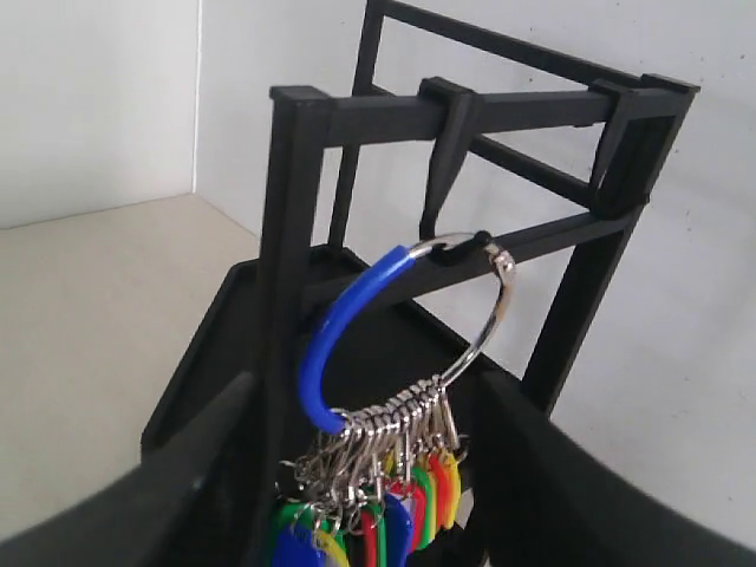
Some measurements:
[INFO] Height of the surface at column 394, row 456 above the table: 24 cm
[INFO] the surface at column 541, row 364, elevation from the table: 21 cm
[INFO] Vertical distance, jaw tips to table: 33 cm
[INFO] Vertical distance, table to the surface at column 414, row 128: 37 cm
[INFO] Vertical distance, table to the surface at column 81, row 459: 0 cm
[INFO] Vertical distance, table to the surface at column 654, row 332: 17 cm
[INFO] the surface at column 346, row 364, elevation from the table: 17 cm
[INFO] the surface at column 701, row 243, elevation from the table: 25 cm
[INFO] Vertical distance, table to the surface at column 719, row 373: 16 cm
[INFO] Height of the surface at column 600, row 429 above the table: 5 cm
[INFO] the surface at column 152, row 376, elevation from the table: 0 cm
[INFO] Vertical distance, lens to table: 42 cm
